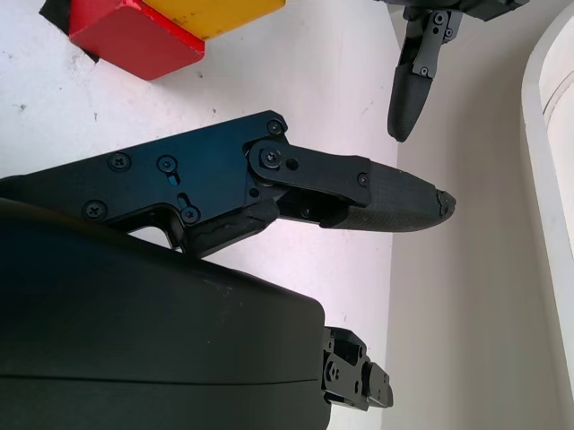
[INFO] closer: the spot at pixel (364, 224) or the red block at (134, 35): the spot at pixel (364, 224)
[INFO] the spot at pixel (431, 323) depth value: 0.77m
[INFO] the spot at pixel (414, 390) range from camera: 0.73m
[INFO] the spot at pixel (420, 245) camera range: 0.85m
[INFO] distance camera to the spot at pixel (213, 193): 0.08m
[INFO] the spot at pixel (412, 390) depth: 0.73m
